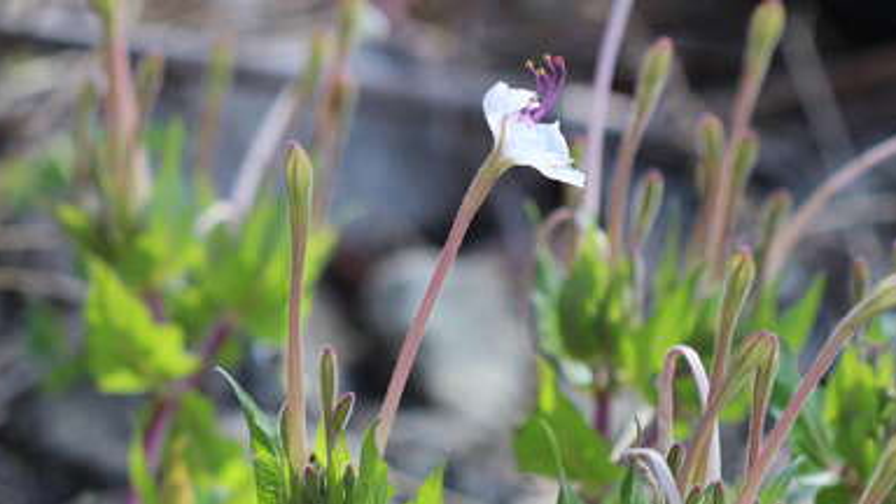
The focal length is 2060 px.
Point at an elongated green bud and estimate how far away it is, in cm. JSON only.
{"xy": [297, 290], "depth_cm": 48.7}
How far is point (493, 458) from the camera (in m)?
0.865
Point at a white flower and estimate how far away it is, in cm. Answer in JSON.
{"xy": [530, 127], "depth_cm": 48.5}
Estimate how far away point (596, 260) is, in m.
0.598
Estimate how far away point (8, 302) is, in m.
0.915
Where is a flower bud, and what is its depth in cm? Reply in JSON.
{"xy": [733, 297], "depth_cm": 49.1}
